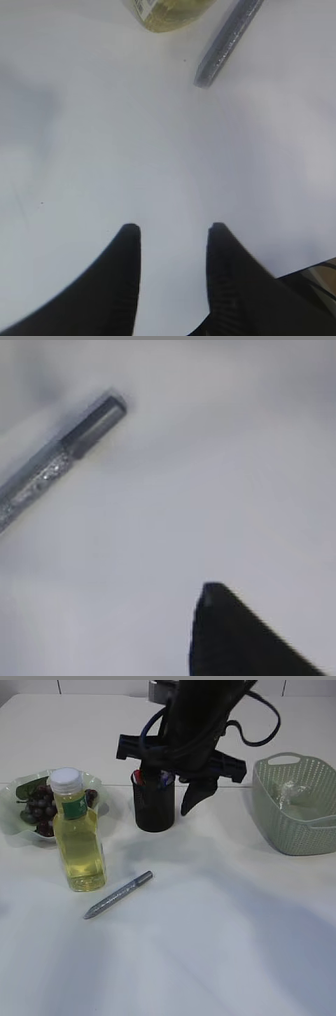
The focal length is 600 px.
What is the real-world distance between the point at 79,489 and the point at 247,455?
0.269 feet

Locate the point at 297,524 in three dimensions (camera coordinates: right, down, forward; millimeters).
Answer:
(58, 7, 283)

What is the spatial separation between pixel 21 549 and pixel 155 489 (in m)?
0.08

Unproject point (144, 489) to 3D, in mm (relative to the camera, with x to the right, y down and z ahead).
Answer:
(-11, -9, 289)

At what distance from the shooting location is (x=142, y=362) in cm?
27.6

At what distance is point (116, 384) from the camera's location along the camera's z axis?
0.28 metres

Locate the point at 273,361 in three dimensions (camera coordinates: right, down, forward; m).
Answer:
(0.046, -0.065, 0.269)

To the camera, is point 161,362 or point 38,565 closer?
point 161,362

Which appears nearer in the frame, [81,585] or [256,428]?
[256,428]

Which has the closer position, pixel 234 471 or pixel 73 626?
pixel 234 471

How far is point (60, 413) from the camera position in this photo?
11.23 inches

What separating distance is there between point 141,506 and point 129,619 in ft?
0.19

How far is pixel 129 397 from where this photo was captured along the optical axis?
0.918ft

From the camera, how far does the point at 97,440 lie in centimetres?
27.9

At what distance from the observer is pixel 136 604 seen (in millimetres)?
302

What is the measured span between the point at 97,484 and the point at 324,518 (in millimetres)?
105

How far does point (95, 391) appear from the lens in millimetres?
281

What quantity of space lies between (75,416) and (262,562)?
112 mm

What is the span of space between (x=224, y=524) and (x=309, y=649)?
7.1 cm

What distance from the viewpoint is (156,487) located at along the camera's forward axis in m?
0.29

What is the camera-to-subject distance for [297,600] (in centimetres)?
29.1
